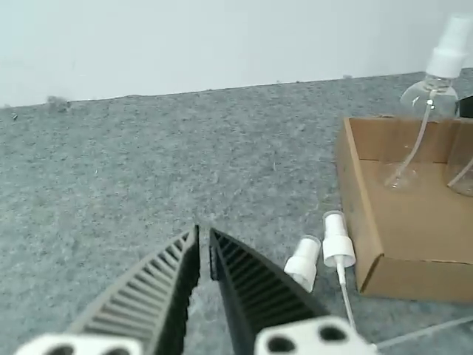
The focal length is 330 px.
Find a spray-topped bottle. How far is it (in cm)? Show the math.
Position in the image: (421, 123)
Endpoints: (405, 90), (455, 115)
Span in pixels = sqrt((455 - 405)^2 + (115 - 90)^2) = 56 px
Real span: about 4.4 cm
Distance from the camera = focal length * real span / span in pixels = 330 * 4.4 / 56 = 25.9 cm
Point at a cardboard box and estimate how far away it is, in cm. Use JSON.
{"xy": [412, 237], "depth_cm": 27.8}
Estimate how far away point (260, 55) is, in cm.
45.8
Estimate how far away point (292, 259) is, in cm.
24.8
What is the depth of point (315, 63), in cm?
47.4
